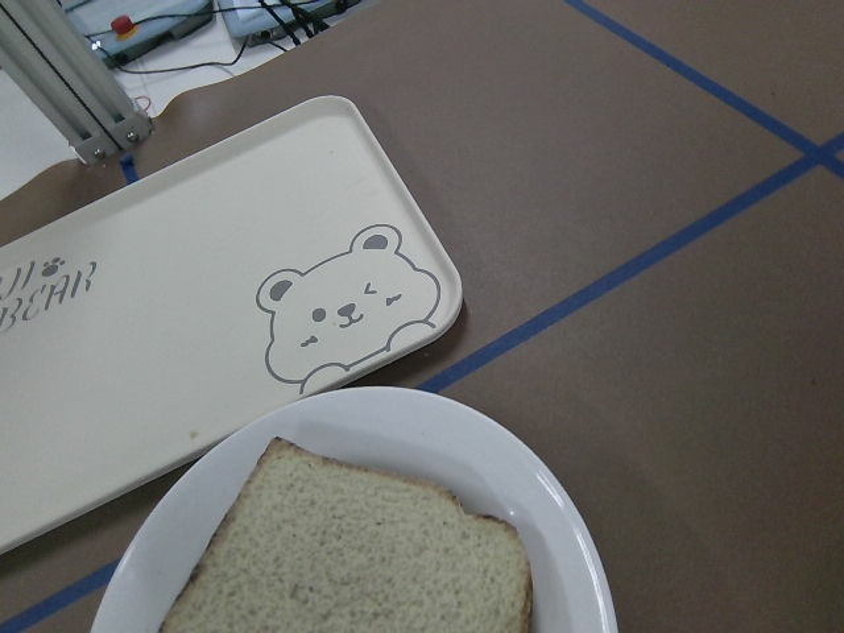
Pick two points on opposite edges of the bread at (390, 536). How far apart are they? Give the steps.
Physical size ≈ 12.7 cm
Edge pixels: (214, 536), (517, 536)
Size in pixels = 517 - 214 = 303 px
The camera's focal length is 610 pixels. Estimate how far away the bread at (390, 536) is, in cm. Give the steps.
Distance from the camera = focal length * physical size / size in pixels = 610 * 12.7 / 303 = 25.6 cm
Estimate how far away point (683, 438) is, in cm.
29.0
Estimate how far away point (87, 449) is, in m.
0.369
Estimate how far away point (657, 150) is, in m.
0.396
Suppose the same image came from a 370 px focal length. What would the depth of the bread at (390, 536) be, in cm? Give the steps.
Distance from the camera = focal length * physical size / size in pixels = 370 * 12.7 / 303 = 15.5 cm
